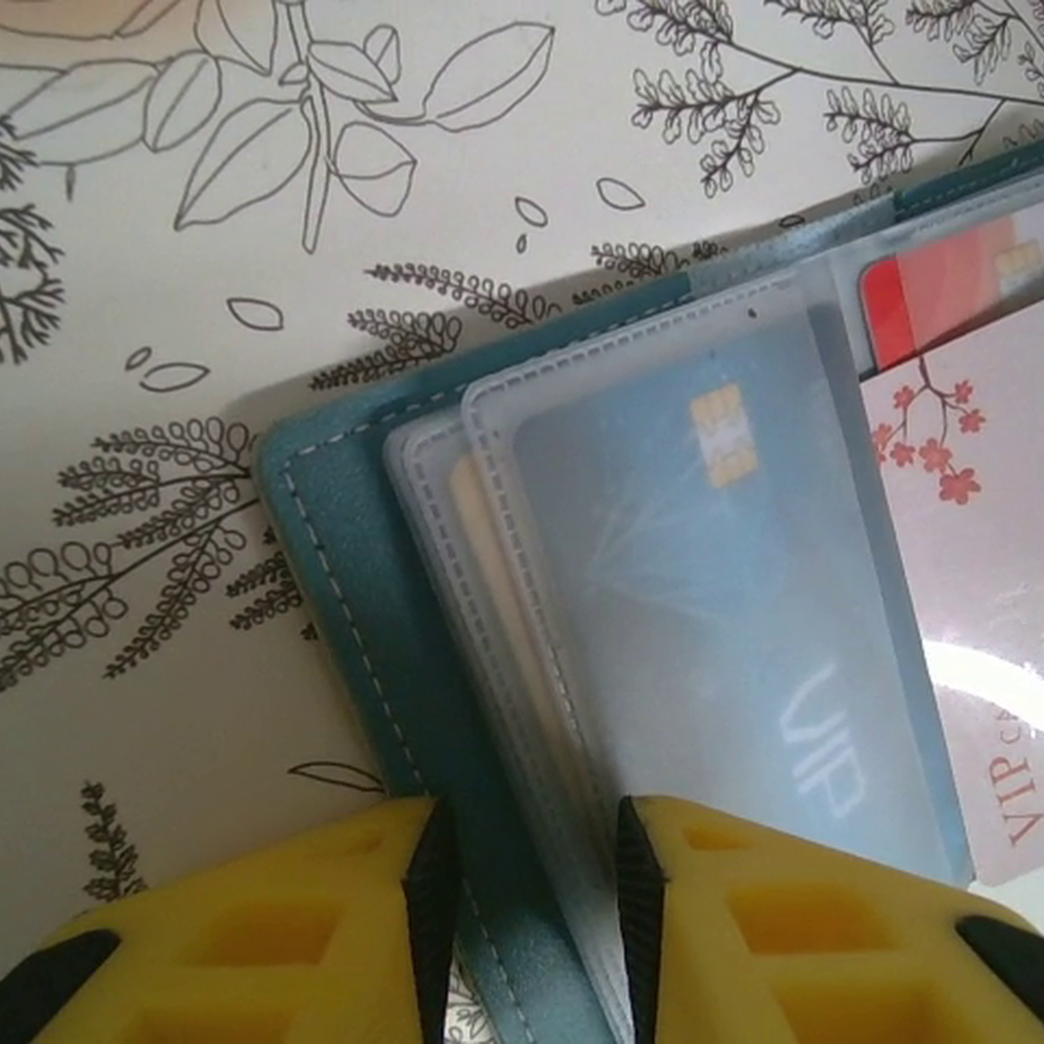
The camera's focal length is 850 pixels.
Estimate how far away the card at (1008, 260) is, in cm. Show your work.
True size ≈ 1.3 cm
Edges: (992, 220), (1026, 302)
Size in the image = √((1026 - 992)² + (302 - 220)²) = 89 px
Distance = focal length × true size / size in the image = 850 × 1.3 / 89 = 12.4 cm
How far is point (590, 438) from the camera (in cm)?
9.1
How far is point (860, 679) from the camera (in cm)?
11.2
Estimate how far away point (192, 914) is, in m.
0.067
